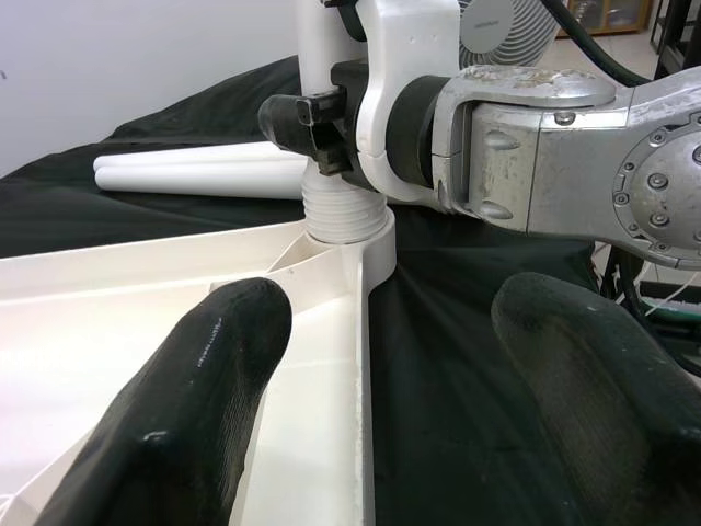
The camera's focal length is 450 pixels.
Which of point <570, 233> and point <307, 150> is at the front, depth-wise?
point <570, 233>

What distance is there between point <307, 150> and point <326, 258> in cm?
7.8

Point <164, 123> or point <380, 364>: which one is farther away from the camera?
point <164, 123>

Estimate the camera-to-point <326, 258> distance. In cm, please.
28.9

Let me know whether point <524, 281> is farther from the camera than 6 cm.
Yes

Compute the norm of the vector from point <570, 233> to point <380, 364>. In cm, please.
13.9

